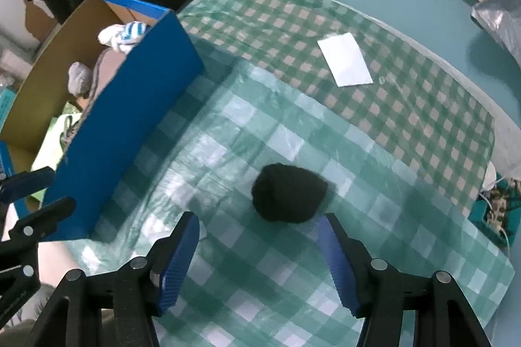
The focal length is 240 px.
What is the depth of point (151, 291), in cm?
6.5
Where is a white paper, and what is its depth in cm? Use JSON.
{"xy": [344, 60], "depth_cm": 61.9}
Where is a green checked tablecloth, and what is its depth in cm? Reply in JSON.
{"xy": [402, 124], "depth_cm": 57.8}
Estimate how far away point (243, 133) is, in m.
0.271
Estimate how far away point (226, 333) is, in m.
0.222
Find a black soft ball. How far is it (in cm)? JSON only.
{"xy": [286, 195], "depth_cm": 20.8}
